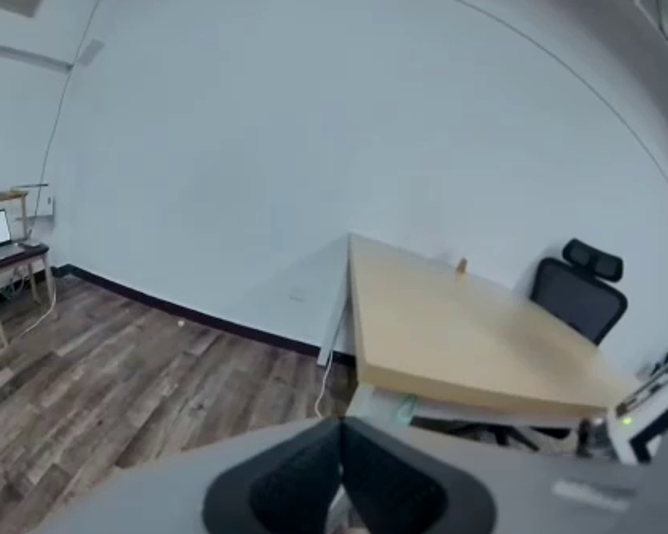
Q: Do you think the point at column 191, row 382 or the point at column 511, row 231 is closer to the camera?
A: The point at column 191, row 382
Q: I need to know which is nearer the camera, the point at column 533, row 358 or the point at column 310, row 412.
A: The point at column 533, row 358
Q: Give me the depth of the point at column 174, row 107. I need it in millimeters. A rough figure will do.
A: 976 mm
